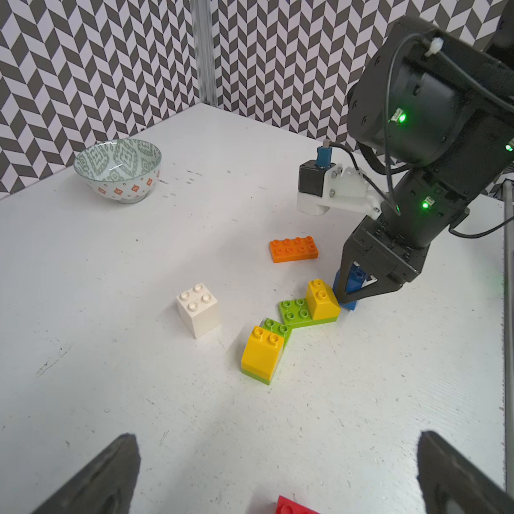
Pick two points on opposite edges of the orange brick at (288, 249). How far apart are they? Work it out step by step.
Actual span ~ 6.3 cm
Endpoints: (271, 252), (316, 246)
Apparent span = sqrt((316 - 271)**2 + (252 - 246)**2) = 45 px
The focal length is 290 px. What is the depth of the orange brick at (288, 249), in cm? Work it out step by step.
Distance = focal length * actual span / apparent span = 290 * 6.3 / 45 = 40.6 cm
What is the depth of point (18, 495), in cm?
21.1
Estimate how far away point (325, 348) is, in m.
0.304
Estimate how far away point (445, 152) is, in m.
0.208
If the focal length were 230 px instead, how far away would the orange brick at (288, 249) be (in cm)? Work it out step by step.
Distance = focal length * actual span / apparent span = 230 * 6.3 / 45 = 32.2 cm
